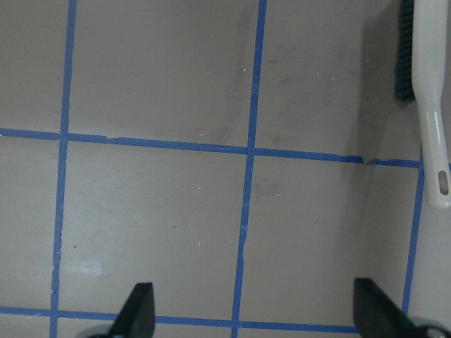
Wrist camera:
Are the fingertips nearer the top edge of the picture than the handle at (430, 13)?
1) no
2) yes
1

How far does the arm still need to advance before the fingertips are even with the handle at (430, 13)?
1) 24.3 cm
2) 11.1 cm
1

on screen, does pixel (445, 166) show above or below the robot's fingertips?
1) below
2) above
2

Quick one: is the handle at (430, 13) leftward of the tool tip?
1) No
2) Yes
1

